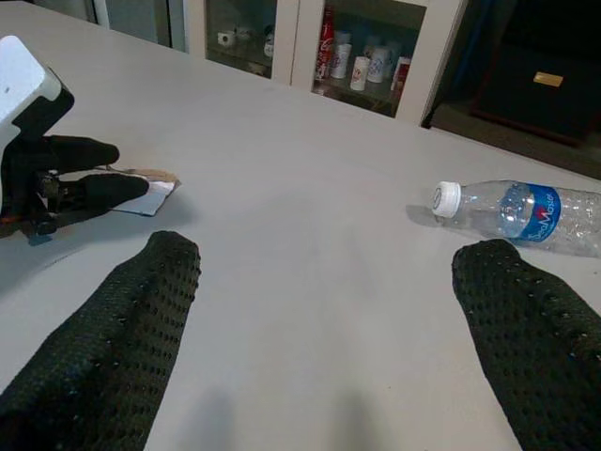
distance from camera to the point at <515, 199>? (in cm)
31.4cm
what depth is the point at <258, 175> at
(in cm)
36.2cm
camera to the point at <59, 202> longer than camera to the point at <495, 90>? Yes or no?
No
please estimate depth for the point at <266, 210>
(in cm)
31.9cm
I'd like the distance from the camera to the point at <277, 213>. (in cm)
31.8cm
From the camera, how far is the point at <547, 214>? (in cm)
31.1cm
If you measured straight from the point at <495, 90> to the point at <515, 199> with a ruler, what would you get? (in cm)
65.3cm
